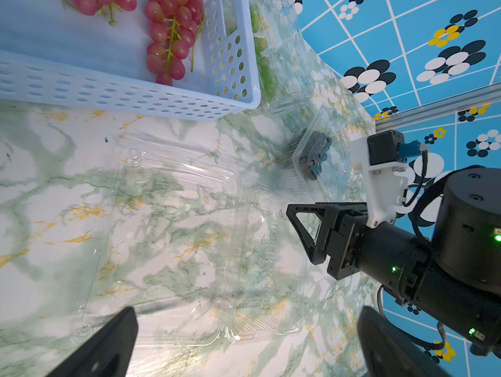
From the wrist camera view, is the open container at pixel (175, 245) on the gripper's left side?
Yep.

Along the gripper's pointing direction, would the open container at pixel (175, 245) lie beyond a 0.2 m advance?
Nope.

